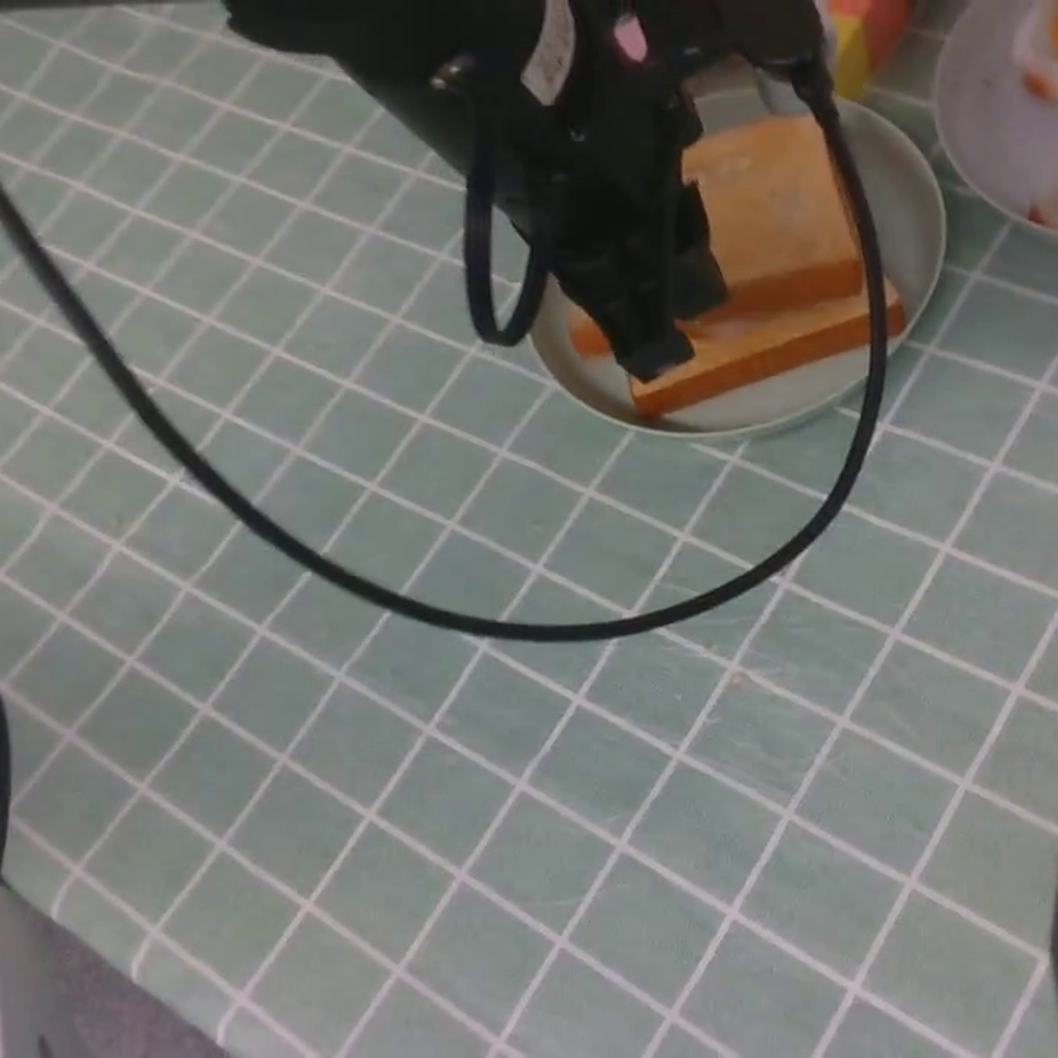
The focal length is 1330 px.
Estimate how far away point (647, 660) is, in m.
0.52
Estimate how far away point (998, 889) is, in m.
0.45
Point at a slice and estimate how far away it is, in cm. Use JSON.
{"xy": [750, 347], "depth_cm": 54.6}
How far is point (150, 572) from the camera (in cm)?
61.6
